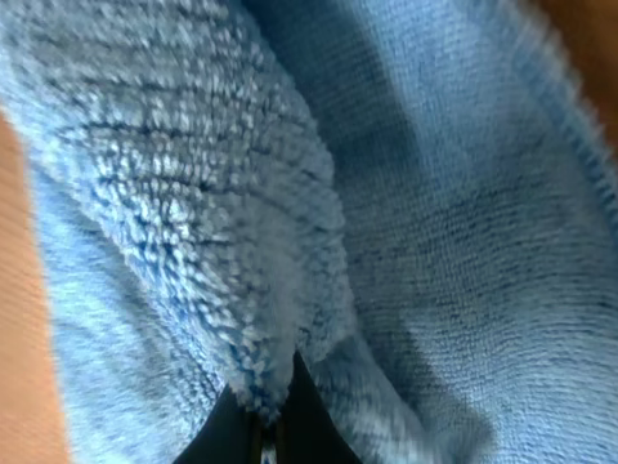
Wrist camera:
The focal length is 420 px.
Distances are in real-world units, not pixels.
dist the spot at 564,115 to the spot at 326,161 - 50 millimeters.
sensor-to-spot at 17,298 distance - 131 millimeters.
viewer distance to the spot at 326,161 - 100 millimeters.
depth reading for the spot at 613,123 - 94 millimeters.
